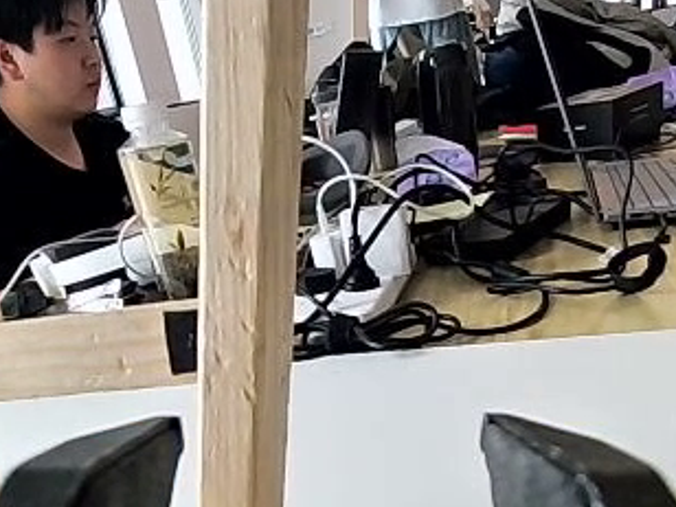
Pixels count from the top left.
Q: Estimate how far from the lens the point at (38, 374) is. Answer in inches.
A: approximately 8.1 inches
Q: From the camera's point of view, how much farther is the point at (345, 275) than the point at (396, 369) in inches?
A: approximately 4.8 inches
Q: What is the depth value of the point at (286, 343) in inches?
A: approximately 7.5 inches
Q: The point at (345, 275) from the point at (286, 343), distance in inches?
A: approximately 15.5 inches
